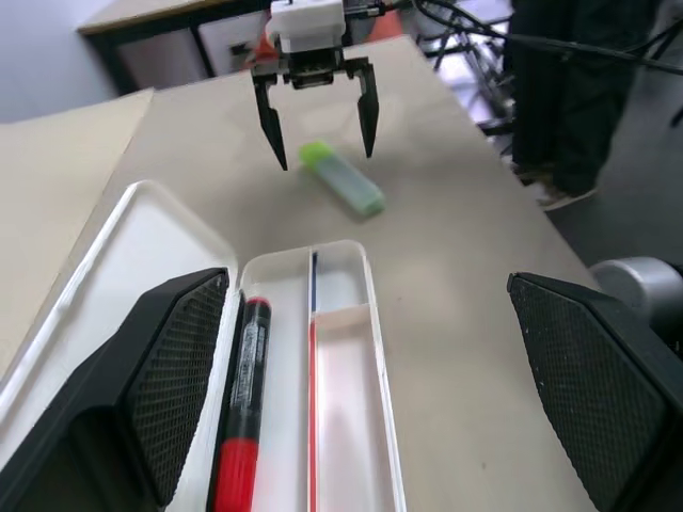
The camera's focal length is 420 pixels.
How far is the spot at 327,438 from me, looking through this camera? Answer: 7.9 inches
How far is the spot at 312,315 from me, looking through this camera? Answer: 10.0 inches
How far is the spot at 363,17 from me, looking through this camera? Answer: 12.1 inches
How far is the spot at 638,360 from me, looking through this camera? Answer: 2.4 inches
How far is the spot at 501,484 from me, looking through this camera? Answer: 6.9 inches
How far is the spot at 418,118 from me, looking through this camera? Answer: 17.1 inches
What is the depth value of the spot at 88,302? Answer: 7.1 inches
